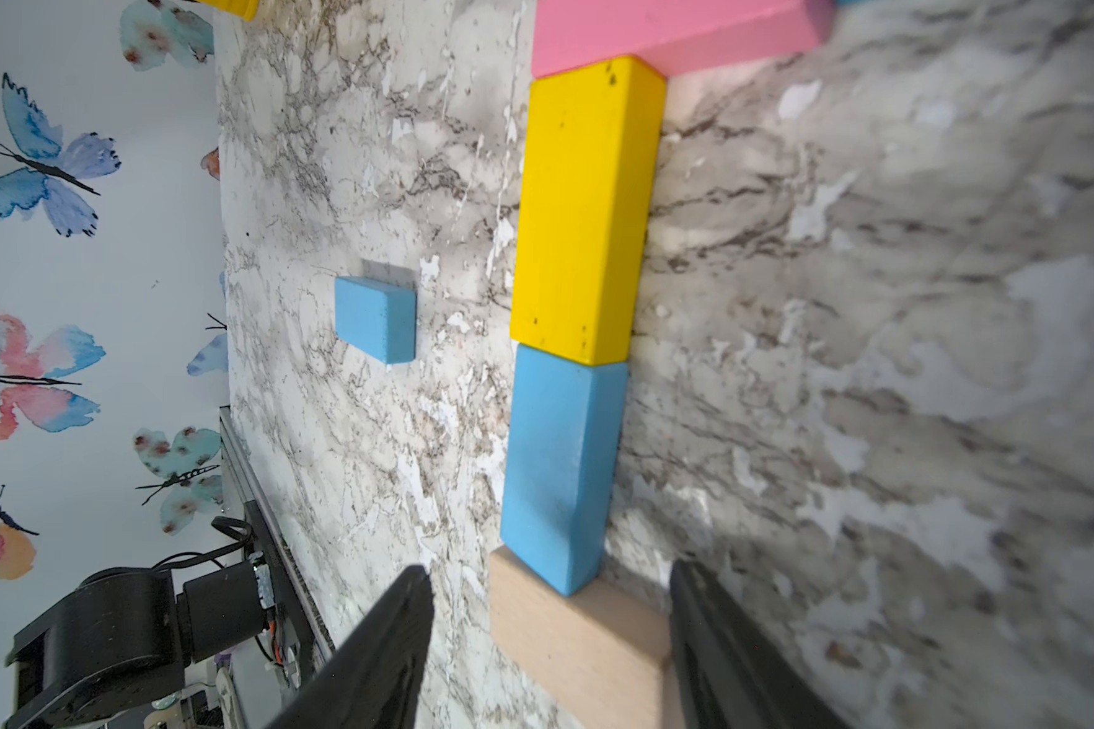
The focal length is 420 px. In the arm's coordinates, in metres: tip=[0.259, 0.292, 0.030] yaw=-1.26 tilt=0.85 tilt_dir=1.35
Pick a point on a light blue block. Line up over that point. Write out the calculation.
Light blue block: pixel (569, 399)
Where the gripper would land: (591, 561)
Offset right in the picture ~ -0.003 m
Offset up in the picture ~ 0.040 m
Picture right, in the arm's axes = (cos(yaw), sin(yaw)) = (cos(-1.26), sin(-1.26)) = (0.306, -0.952)
Picture up, in the arm's axes = (-sin(yaw), cos(yaw)) = (0.952, 0.306)
Move = offset right * picture right + offset up * picture up = -0.003 * (0.306, -0.952) + 0.040 * (0.952, 0.306) = (0.037, 0.015) m
Goal = tip + move = (0.259, 0.292) + (0.037, 0.015) = (0.296, 0.307) m
Length of the move = sqrt(0.037**2 + 0.015**2) = 0.040 m
Lined up already (within 0.02 m)? 0.040 >= 0.02, so no
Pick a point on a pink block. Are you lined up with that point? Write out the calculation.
Pink block: pixel (689, 27)
Where the gripper would land: (591, 561)
Offset right in the picture ~ 0.027 m
Offset up in the picture ~ 0.107 m
Picture right, in the arm's axes = (cos(yaw), sin(yaw)) = (cos(-1.26), sin(-1.26)) = (0.306, -0.952)
Picture up, in the arm's axes = (-sin(yaw), cos(yaw)) = (0.952, 0.306)
Move = offset right * picture right + offset up * picture up = 0.027 * (0.306, -0.952) + 0.107 * (0.952, 0.306) = (0.110, 0.007) m
Goal = tip + move = (0.259, 0.292) + (0.110, 0.007) = (0.369, 0.299) m
Length of the move = sqrt(0.110**2 + 0.007**2) = 0.110 m
Lined up (within 0.02 m)? 0.110 >= 0.02, so no
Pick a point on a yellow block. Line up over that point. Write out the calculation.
Yellow block: pixel (598, 105)
Where the gripper would land: (591, 561)
Offset right in the picture ~ 0.007 m
Offset up in the picture ~ 0.101 m
Picture right, in the arm's axes = (cos(yaw), sin(yaw)) = (cos(-1.26), sin(-1.26)) = (0.306, -0.952)
Picture up, in the arm's axes = (-sin(yaw), cos(yaw)) = (0.952, 0.306)
Move = offset right * picture right + offset up * picture up = 0.007 * (0.306, -0.952) + 0.101 * (0.952, 0.306) = (0.098, 0.024) m
Goal = tip + move = (0.259, 0.292) + (0.098, 0.024) = (0.357, 0.316) m
Length of the move = sqrt(0.098**2 + 0.024**2) = 0.101 m
Lined up already (within 0.02 m)? 0.101 >= 0.02, so no
